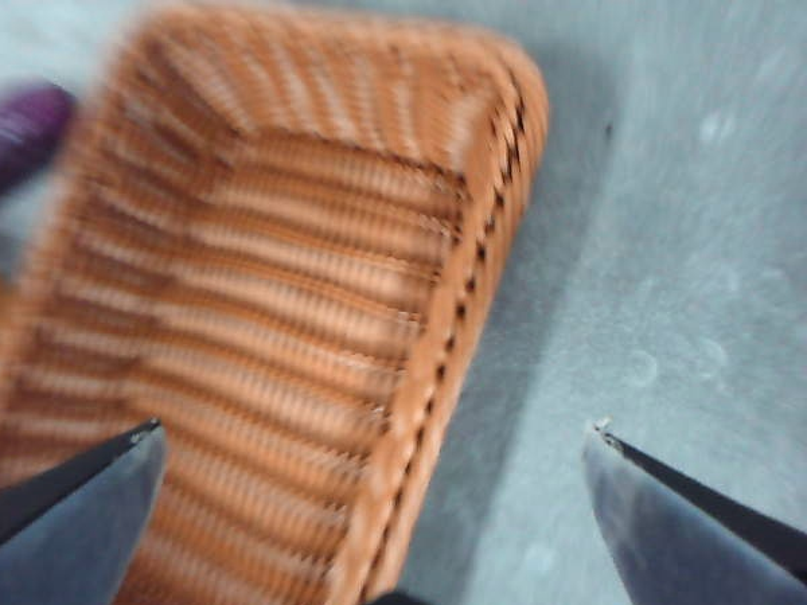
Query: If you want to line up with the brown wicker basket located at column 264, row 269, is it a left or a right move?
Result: left
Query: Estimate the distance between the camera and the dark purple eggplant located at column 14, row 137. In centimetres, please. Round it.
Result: 31 centimetres
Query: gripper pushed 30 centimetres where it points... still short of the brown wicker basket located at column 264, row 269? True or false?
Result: false
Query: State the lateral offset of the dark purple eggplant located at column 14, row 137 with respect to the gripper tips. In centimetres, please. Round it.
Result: left: 19 centimetres
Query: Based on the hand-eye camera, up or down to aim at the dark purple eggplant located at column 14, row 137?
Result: up
